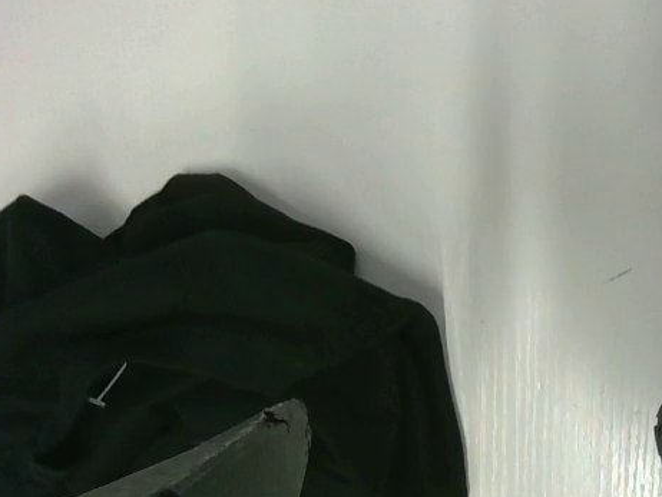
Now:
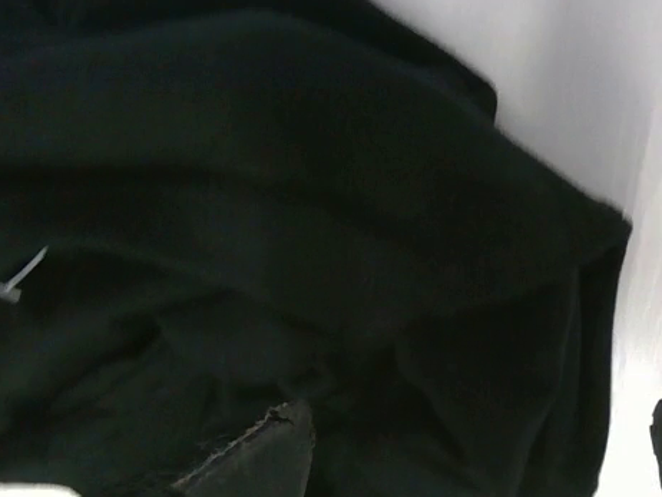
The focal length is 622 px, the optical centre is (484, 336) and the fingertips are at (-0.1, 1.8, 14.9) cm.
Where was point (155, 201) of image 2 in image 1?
[166, 336]
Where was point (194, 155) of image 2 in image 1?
[183, 309]
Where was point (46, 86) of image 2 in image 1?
[114, 287]
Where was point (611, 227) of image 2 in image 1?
[403, 310]
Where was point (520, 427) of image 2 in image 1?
[384, 445]
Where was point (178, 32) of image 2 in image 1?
[173, 250]
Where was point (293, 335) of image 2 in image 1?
[245, 402]
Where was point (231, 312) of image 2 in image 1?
[212, 394]
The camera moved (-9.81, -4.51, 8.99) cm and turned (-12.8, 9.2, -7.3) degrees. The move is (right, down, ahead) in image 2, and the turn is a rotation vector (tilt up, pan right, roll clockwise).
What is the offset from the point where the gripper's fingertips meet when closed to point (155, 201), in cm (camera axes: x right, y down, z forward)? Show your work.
Match in image 1: (166, 336)
Lens distortion: small
Without the rotation = (166, 336) rotated by (12.8, -9.2, 7.3) degrees = (25, 133)
Disparity in x = 25 − 155 = -130 px
Pixels from centre = 25 − 484 = -459 px
Depth = (focal length × move right − pixels from centre × move ahead) ÷ disparity = (622 × (-9.81) − (-459) × 8.99) ÷ (-130) = (-6101.82 − (-4126.41)) ÷ (-130) = -1975.41 ÷ (-130) = 15.2 cm
Right of the camera = (x − centre x) × depth ÷ focal length = (155 − 484) × 15.2 ÷ 622 = -8.0 cm
Down from the camera = (y − centre y) × depth ÷ focal length = (201 − 336) × 15.2 ÷ 622 = -3.3 cm
Offset = (right, down, depth) − fingertips = (-8.0, -3.3, 15.2) − (-0.1, 1.8, 14.9) = (-7.9, -5.1, 0.3) cm
If I closed now, would that point be between the fingertips? no
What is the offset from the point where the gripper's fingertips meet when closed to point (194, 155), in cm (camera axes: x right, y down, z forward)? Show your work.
Match in image 1: (183, 309)
Lens distortion: small
Without the rotation = (183, 309) rotated by (12.8, -9.2, 7.3) degrees = (47, 104)
Disparity in x = 47 − 194 = -147 px
Pixels from centre = 47 − 484 = -437 px
Depth = (focal length × move right − pixels from centre × move ahead) ÷ disparity = (622 × (-9.81) − (-437) × 8.99) ÷ (-147) = (-6101.82 − (-3928.63)) ÷ (-147) = -2173.19 ÷ (-147) = 14.8 cm
Right of the camera = (x − centre x) × depth ÷ focal length = (194 − 484) × 14.8 ÷ 622 = -6.9 cm
Down from the camera = (y − centre y) × depth ÷ focal length = (155 − 336) × 14.8 ÷ 622 = -4.3 cm
Offset = (right, down, depth) − fingertips = (-6.9, -4.3, 14.8) − (-0.1, 1.8, 14.9) = (-6.8, -6.1, -0.1) cm
If I closed now, would that point be between the fingertips? no
